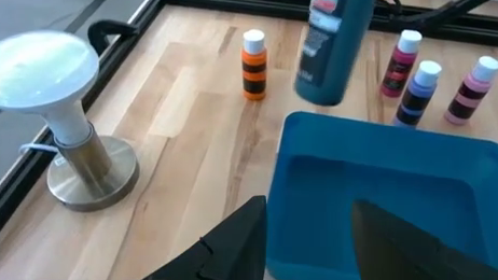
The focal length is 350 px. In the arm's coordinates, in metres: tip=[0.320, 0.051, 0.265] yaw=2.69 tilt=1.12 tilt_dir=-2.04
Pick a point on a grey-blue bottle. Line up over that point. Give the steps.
Grey-blue bottle: at (339, 23)
Going straight down, the gripper lands: below the image
Gap right in the image: about 0.041 m
Gap up in the image: about 0.204 m
Image right, in the arm's axes = (cos(yaw), sin(yaw)) = (cos(2.69), sin(2.69)) = (-0.900, 0.436)
Image up, in the arm's axes = (-sin(yaw), cos(yaw)) = (-0.436, -0.900)
Move = gap right * image right + gap up * image up = 0.041 * (-0.900, 0.436) + 0.204 * (-0.436, -0.900) = (-0.126, -0.166) m
Goal = tip + move = (0.320, 0.051) + (-0.126, -0.166) = (0.194, -0.115) m
Length of the move = sqrt((-0.126)^2 + (-0.166)^2) = 0.208 m
Already lined up (within 0.02 m)? 0.208 >= 0.02, so no
